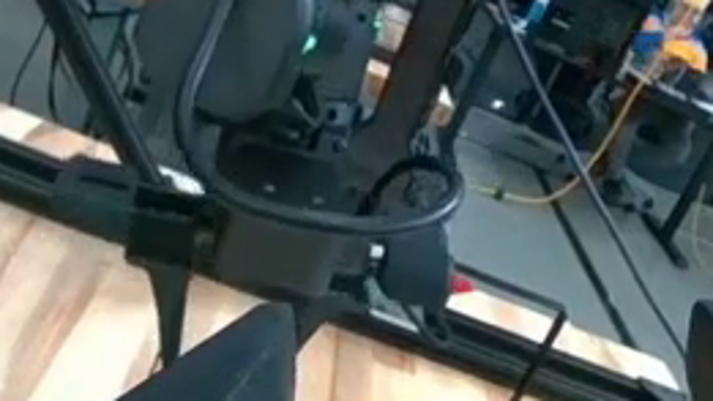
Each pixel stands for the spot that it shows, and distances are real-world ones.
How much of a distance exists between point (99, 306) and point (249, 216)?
0.326m

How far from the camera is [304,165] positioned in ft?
1.232

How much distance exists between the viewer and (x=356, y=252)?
16.23 inches

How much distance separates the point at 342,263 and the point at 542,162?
4.572 metres

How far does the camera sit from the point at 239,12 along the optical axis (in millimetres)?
316

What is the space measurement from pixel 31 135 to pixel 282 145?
53.3 cm

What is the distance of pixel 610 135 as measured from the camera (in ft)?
14.221

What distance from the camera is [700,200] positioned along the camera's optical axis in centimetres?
478.3

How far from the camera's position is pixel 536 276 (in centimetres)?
337.3

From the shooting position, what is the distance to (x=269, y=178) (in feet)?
1.181

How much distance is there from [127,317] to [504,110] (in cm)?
438.5

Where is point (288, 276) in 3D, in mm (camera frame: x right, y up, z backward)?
(-28, -32, -379)

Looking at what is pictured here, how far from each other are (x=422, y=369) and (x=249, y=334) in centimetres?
66.3

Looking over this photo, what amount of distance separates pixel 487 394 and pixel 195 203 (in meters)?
0.430

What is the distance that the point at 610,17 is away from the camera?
417.9 centimetres

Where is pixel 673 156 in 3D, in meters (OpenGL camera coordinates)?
(1.666, 0.230, -4.546)

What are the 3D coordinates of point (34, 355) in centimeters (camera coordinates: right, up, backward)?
(-19.8, -9.7, -56.8)

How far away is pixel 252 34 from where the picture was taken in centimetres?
31.6
